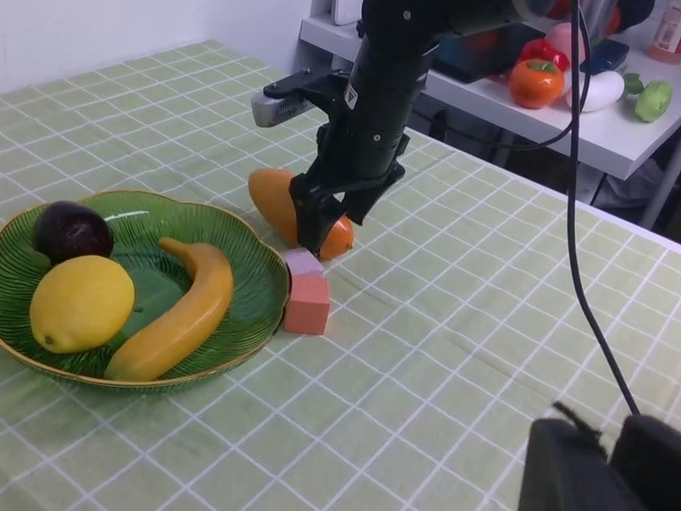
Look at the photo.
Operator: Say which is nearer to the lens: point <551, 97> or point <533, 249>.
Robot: point <533, 249>
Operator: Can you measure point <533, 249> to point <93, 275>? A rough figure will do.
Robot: 50 cm
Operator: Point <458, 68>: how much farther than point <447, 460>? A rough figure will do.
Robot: 67 cm
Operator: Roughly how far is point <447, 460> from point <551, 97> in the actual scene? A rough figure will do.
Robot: 76 cm
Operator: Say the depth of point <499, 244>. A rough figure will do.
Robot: 85 cm
